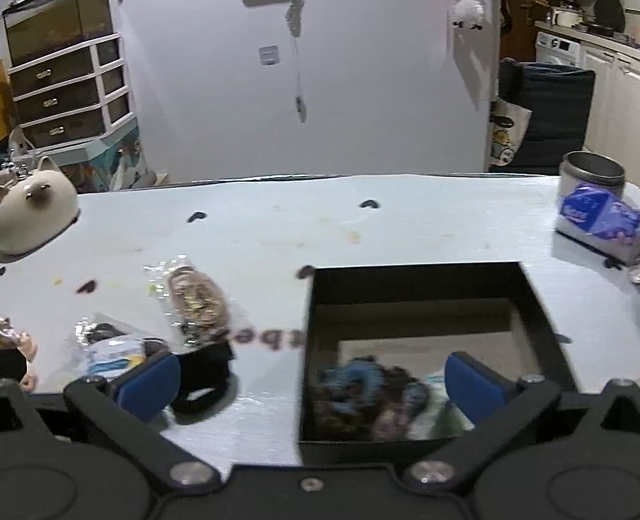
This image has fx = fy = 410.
### what's the real distance the point at (456, 415) to the point at (512, 243)
(A) 310 millimeters (B) 509 millimeters
A

### Can you tell how far the point at (512, 243) is from the camera?
(A) 1106 millimeters (B) 738 millimeters (C) 1656 millimeters (D) 493 millimeters
D

### Is the gap between the camera and the point at (540, 210) smaller than 300 millimeters?
(A) No (B) Yes
A

### Could you check if the point at (374, 3) is closer to the camera than 450 millimeters?
(A) Yes (B) No
B

### depth from camera for the point at (456, 415)
(A) 122 millimeters (B) 257 millimeters (C) 27 millimeters (D) 57 millimeters
B

### What distance separates the point at (246, 168) from the camera?
(A) 1315 millimeters (B) 2176 millimeters
A

